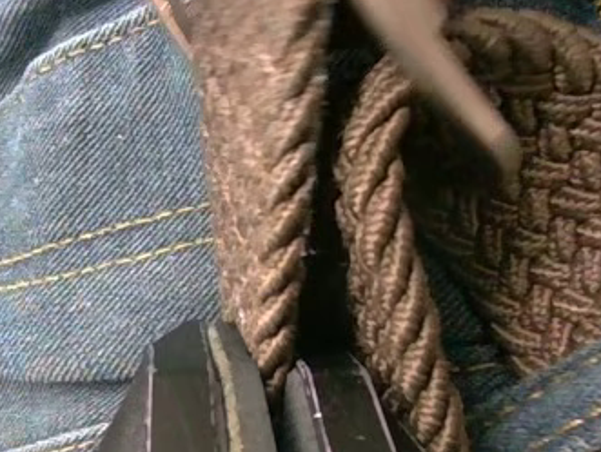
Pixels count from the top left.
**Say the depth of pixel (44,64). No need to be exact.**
Approx. 4 in.

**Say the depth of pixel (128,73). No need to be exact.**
Approx. 4 in.

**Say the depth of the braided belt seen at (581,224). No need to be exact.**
Approx. 3 in.

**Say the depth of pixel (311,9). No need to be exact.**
Approx. 3 in.

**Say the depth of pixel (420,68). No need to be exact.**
Approx. 3 in.

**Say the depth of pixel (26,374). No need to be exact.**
Approx. 4 in.

